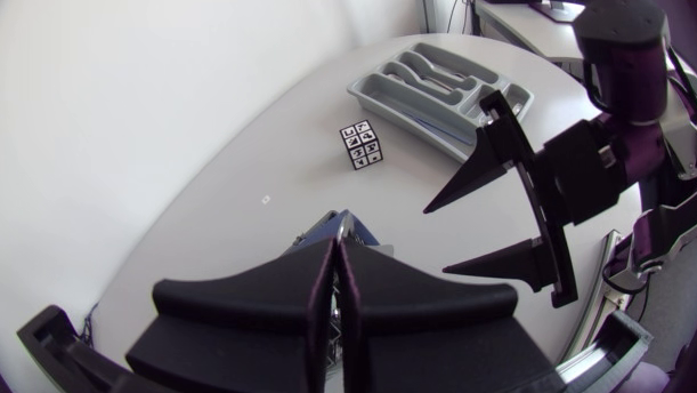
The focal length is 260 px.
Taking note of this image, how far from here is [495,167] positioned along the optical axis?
152 millimetres

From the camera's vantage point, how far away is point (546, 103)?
0.46 m

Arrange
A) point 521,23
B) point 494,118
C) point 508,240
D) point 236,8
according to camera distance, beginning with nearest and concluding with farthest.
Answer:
point 494,118
point 508,240
point 236,8
point 521,23

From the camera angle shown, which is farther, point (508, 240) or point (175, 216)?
point (175, 216)

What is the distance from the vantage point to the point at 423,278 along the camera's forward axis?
0.06 meters

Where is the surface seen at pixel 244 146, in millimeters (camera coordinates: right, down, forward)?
(-277, -130, 643)

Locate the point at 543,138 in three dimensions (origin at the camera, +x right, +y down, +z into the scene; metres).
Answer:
(0.416, -0.112, 0.424)

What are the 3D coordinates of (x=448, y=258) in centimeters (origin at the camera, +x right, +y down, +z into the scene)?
(15.5, 9.8, 37.3)

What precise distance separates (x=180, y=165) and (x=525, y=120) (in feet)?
2.86

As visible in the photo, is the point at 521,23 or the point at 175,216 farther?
the point at 521,23

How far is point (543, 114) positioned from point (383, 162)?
1.329ft

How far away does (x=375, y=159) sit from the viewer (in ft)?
1.63

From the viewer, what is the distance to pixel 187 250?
0.51 metres

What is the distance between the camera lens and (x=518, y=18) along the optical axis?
701 mm

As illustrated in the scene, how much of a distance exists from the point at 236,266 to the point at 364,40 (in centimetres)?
88.8

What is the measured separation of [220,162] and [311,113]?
0.28 m

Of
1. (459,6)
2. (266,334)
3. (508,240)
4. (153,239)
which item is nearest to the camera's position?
(266,334)

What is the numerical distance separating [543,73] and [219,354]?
836 millimetres

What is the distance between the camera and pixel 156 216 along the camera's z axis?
60.3cm

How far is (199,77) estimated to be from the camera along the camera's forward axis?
52.4 cm

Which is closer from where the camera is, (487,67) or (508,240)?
(508,240)

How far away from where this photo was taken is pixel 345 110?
0.61 meters

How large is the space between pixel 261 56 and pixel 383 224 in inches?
22.27
